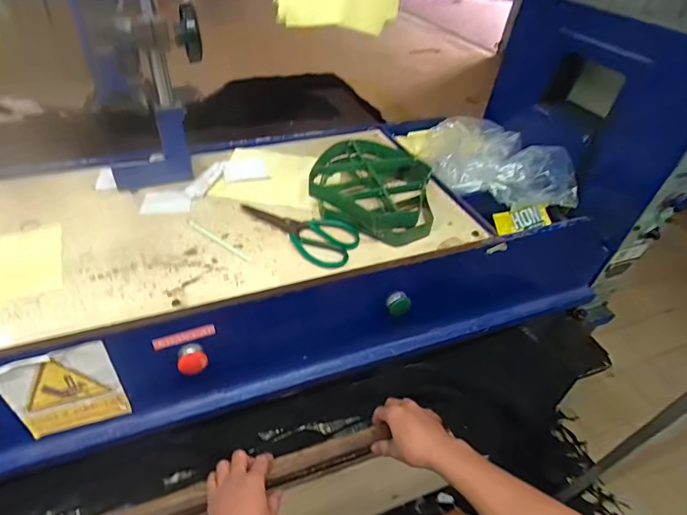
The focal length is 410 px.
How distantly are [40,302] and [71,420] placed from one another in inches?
6.75

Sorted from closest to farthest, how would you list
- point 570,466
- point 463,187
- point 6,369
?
point 6,369
point 463,187
point 570,466

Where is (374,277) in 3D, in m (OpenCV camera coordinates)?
(0.048, 0.033, 0.680)

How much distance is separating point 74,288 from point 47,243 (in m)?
0.123

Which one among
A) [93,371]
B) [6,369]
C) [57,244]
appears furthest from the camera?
[57,244]

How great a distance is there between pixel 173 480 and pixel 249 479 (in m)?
0.153

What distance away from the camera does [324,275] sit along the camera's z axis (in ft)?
1.981

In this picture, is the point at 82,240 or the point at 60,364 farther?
the point at 82,240

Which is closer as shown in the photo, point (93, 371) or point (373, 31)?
point (93, 371)

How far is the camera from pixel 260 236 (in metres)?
0.663

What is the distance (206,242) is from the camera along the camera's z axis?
638 millimetres

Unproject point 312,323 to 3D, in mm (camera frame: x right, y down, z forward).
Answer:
(-54, 110, 691)

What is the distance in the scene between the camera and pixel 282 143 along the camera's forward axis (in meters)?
0.872

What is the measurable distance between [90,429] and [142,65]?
558 mm

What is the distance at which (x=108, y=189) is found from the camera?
0.711m

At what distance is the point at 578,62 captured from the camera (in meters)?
0.922

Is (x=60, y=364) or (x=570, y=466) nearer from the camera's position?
(x=60, y=364)

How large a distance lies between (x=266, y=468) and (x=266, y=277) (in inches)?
10.94

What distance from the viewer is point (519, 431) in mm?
1704

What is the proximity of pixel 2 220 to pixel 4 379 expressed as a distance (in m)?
0.296

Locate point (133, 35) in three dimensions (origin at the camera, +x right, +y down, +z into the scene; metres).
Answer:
(-0.317, -0.334, 0.599)

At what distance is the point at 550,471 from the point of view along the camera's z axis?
1.677 metres

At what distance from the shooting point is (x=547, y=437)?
5.733 ft
